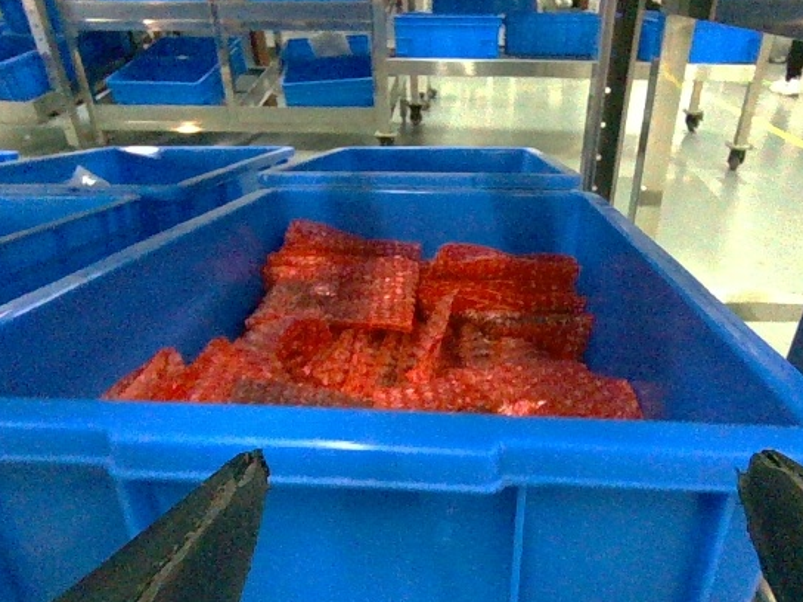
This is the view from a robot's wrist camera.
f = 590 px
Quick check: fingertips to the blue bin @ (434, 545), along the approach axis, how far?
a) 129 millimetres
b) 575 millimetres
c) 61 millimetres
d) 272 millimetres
c)
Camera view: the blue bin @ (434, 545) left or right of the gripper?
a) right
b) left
b)
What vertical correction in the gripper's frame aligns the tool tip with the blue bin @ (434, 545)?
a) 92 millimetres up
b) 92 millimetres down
b)
